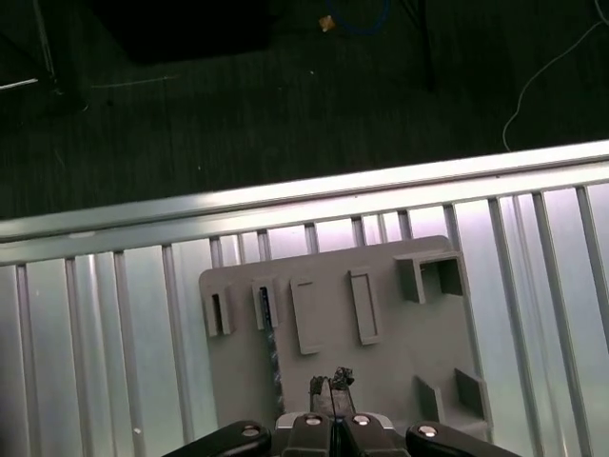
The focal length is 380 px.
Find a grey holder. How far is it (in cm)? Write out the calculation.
Location: (382, 311)
Edge pixels: (212, 372), (473, 335)
Span in the image = √((473 − 212)² + (372 − 335)²) = 264 px
Real span ≈ 21.5 cm
Distance from the camera = focal length × real span / span in the image = 380 × 21.5 / 264 = 30.9 cm
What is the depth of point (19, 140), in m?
1.138
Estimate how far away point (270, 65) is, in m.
1.193
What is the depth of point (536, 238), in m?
0.321
